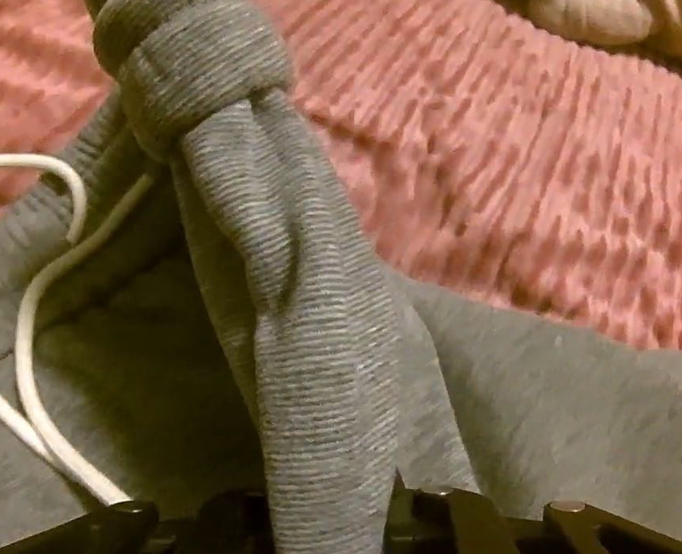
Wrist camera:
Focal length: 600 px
Could you figure out which of point (382, 162) and point (317, 6) is farther away? point (317, 6)
Is the camera closer to point (629, 193) than to point (86, 254)? Reply YES or NO. NO
Which has the lower depth value, point (42, 462) or point (74, 64)? point (42, 462)
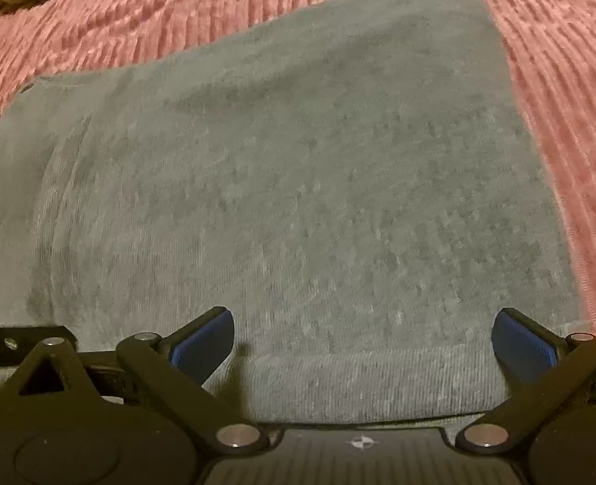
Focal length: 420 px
Could you figure out which of point (104, 15) and point (595, 56) is farther away? point (104, 15)
Is the camera closer to point (184, 417) than to point (256, 20)? Reply YES or NO. YES
Which has the lower depth value, point (372, 77) or point (167, 11)? point (372, 77)
